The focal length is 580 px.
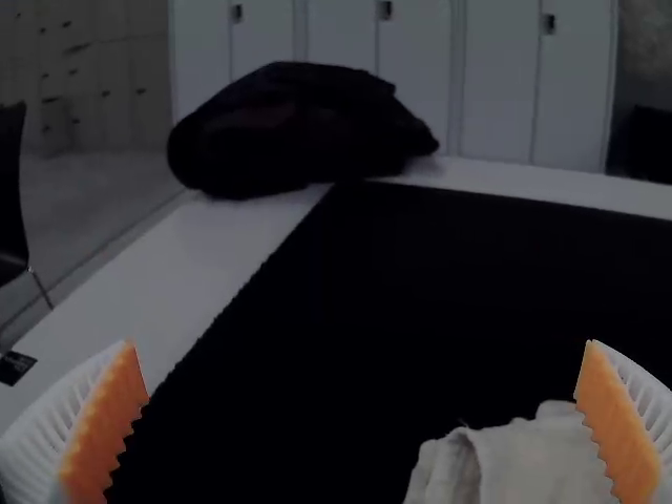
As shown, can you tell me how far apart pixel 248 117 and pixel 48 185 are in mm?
3261

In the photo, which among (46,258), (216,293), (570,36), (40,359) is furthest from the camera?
(570,36)

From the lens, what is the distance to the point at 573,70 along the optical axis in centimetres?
305.5

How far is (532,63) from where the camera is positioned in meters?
3.099

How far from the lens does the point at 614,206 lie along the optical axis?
0.881 metres

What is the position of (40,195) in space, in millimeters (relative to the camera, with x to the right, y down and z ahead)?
(-2131, -435, 3191)

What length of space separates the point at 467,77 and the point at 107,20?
103.19 inches

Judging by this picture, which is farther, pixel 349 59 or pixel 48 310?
pixel 349 59

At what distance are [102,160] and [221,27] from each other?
53.74 inches

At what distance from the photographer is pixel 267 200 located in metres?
0.868

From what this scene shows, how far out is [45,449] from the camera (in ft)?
0.272

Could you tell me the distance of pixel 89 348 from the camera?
494 mm

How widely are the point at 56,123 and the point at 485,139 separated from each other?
3.343 m

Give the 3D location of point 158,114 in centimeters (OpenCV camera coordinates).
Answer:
(-149.0, -105.3, 377.7)

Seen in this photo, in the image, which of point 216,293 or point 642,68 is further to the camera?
point 642,68

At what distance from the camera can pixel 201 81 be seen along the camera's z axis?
11.759 ft

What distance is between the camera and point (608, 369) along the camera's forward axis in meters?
0.113

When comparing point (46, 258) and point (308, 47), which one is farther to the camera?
point (308, 47)

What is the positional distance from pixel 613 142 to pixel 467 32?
130.2 centimetres

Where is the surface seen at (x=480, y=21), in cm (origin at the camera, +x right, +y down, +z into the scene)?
(66.4, -140.7, 305.8)

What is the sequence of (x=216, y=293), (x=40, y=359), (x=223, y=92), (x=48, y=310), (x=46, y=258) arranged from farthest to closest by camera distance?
(x=46, y=258) > (x=48, y=310) > (x=223, y=92) > (x=216, y=293) > (x=40, y=359)

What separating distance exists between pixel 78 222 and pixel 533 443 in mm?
2967

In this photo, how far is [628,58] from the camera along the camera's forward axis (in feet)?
10.812
